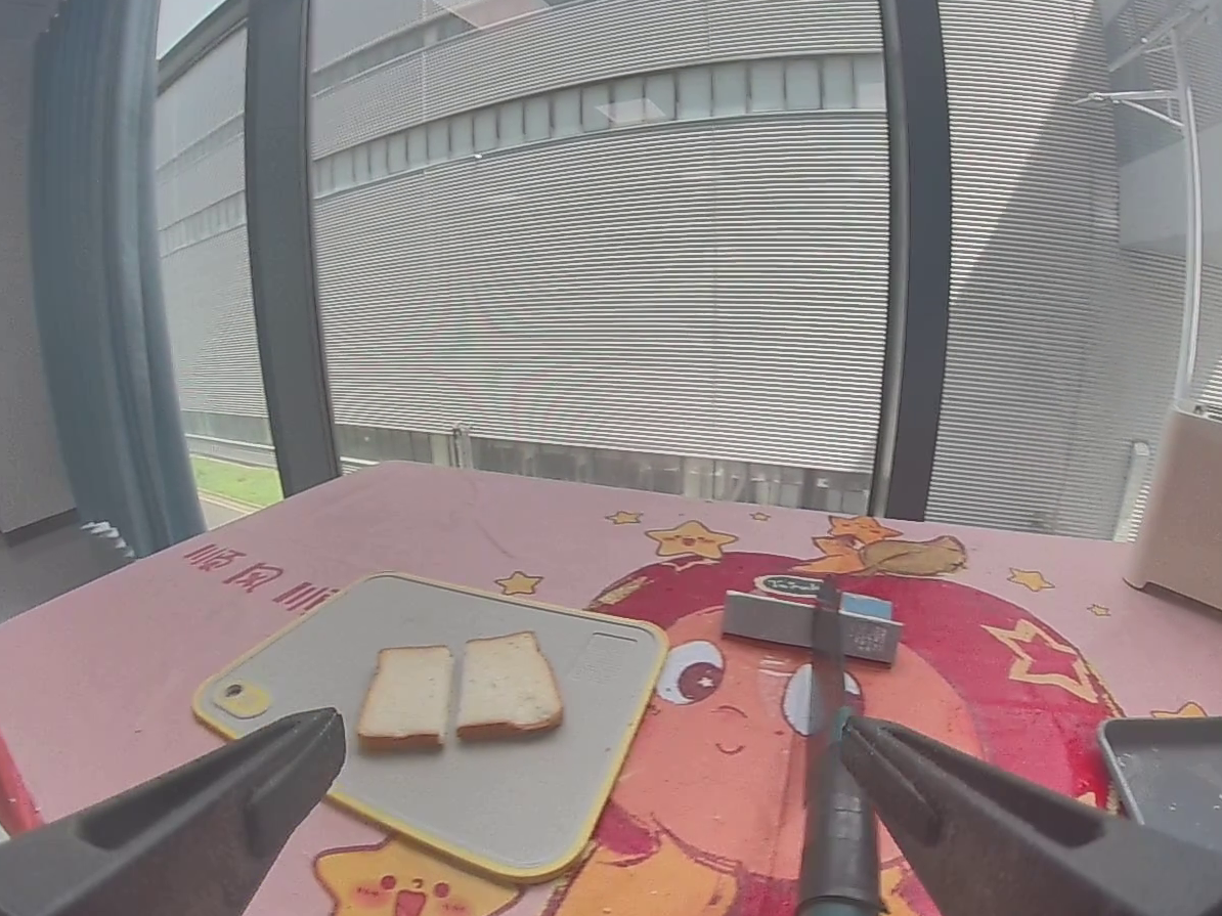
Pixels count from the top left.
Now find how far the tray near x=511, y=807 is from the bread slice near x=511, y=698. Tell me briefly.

0.065 metres or so.

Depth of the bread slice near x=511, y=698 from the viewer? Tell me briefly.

Close to 0.275 metres.

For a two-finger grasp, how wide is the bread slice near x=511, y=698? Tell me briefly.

Close to 0.053 metres.

